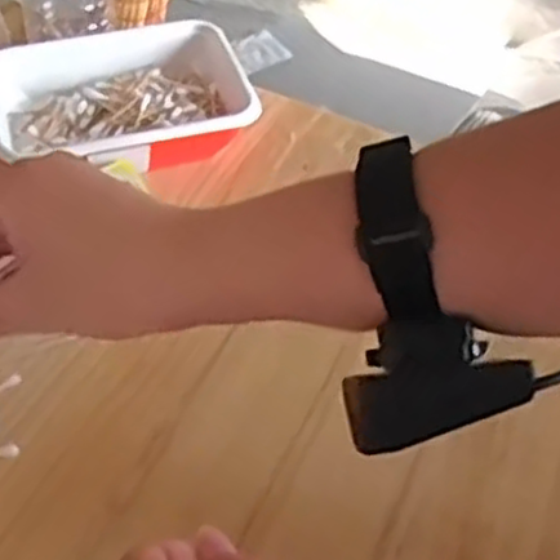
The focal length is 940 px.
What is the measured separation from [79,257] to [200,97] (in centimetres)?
28.6

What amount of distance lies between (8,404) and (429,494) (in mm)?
222

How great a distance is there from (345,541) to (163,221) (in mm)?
188

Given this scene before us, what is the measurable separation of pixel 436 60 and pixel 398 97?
90 mm

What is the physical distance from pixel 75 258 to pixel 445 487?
0.224 meters

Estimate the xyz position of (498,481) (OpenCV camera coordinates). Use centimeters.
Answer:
(11.0, 10.1, 48.2)

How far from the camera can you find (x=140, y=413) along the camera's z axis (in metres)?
0.511

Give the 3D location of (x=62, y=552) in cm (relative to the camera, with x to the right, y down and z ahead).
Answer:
(-10.4, 12.9, 46.2)

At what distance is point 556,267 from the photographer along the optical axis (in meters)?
0.348

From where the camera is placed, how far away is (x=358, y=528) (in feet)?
1.535

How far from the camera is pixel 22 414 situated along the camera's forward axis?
0.498 meters

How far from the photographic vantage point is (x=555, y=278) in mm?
351

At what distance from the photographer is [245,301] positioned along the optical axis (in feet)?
1.245

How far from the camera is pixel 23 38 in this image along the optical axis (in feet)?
2.157

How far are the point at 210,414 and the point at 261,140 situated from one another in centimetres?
21.2

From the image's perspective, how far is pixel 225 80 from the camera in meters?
0.646

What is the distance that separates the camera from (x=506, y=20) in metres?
1.625

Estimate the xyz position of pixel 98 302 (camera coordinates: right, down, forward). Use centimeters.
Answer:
(-7.4, 0.9, 38.8)
